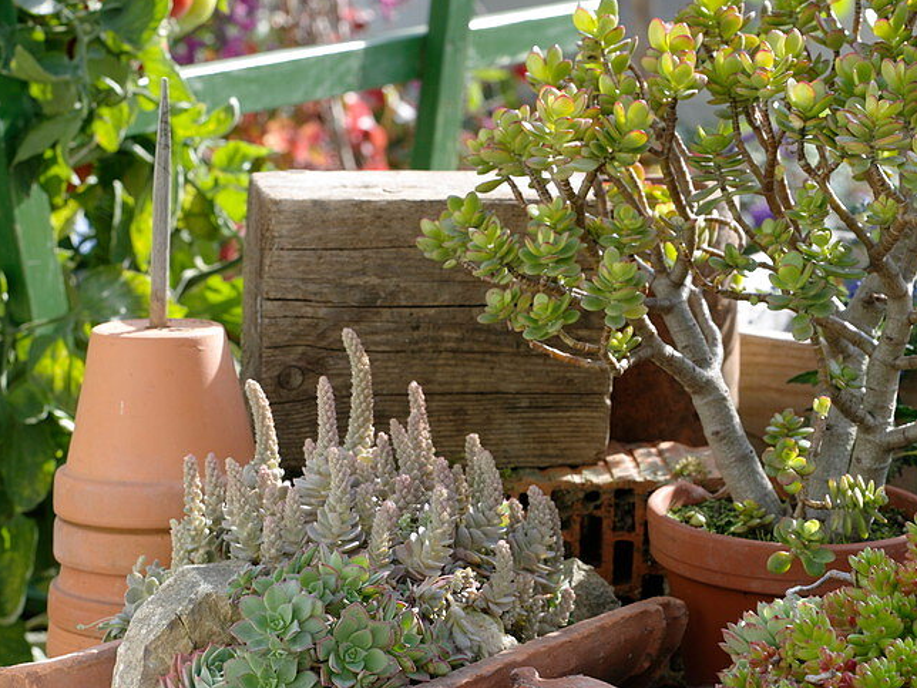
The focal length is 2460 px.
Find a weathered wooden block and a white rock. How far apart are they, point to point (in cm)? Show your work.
Weathered wooden block: pixel (399, 319), depth ≈ 169.0 cm
White rock: pixel (168, 637), depth ≈ 135.6 cm
Difference across the image ≈ 21.9 cm
Depth difference = 169.0 − 135.6 = 33.4 cm
Straight-line distance = √(difference across the image² + depth difference²) = √(21.9² + 33.4²) = 39.9 cm
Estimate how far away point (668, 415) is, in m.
1.876
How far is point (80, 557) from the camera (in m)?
1.564
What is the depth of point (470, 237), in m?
1.489
